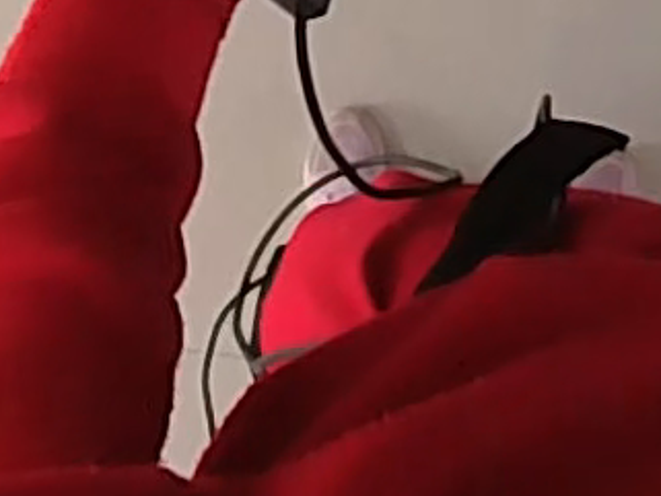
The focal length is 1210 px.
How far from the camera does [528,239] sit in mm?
467

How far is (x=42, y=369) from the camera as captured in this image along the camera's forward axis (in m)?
0.299

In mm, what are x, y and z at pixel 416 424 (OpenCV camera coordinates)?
(20, 40, 278)

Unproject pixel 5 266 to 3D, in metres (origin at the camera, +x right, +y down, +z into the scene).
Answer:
(-0.083, 0.004, 0.320)

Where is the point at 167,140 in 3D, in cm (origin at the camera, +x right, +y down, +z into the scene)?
(-5.5, -3.7, 41.5)

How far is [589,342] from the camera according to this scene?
32.2 centimetres

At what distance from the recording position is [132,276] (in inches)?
13.67

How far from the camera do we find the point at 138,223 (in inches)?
14.62

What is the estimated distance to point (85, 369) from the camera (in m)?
0.304

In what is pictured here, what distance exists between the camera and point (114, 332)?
12.63 inches

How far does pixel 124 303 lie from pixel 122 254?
0.021 m

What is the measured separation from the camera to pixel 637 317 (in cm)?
33.3

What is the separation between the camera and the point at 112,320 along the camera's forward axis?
32.3cm
